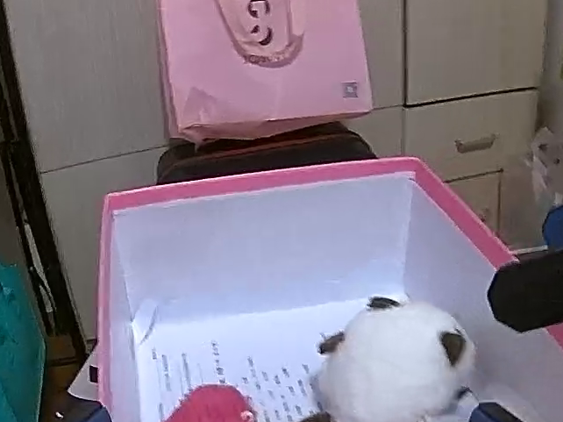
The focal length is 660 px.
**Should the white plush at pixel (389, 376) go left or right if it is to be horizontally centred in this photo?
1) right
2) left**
2

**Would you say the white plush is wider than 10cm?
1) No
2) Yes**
1

